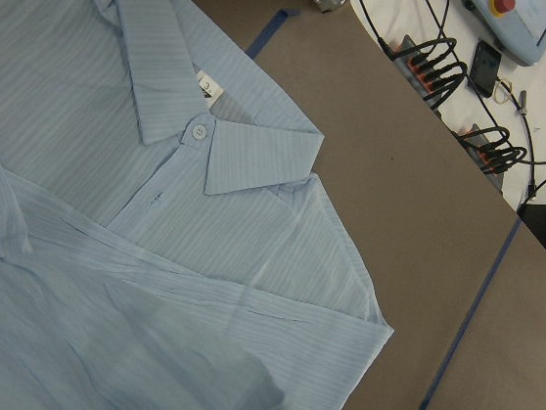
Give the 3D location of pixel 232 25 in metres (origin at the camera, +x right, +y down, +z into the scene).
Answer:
(-0.035, -0.153, 0.393)

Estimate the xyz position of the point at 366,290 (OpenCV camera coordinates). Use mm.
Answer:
(96, 88, 469)

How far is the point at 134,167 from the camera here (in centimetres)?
35.4

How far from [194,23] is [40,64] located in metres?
0.12

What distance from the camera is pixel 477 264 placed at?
1.826ft

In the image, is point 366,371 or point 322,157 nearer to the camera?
point 322,157

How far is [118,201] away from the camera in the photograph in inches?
13.70

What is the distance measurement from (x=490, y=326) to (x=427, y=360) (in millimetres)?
114

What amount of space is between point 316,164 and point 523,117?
1.619 ft

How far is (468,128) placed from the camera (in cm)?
68.8

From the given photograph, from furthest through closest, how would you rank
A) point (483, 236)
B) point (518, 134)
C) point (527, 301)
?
point (518, 134), point (527, 301), point (483, 236)

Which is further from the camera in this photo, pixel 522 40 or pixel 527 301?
pixel 522 40

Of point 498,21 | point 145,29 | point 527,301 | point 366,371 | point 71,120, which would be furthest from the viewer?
point 498,21

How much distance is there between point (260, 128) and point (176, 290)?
0.518 ft

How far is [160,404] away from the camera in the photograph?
1.121 feet

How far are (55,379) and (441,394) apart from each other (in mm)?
422

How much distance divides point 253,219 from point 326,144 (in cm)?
10.7

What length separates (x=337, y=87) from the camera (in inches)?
17.68

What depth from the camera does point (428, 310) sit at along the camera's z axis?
0.52 meters

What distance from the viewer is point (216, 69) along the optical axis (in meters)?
0.39

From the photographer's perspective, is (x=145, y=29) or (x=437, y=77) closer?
(x=145, y=29)

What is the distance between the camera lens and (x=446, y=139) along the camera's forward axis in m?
0.53

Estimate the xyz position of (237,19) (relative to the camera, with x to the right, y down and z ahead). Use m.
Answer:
(-0.031, -0.160, 0.396)
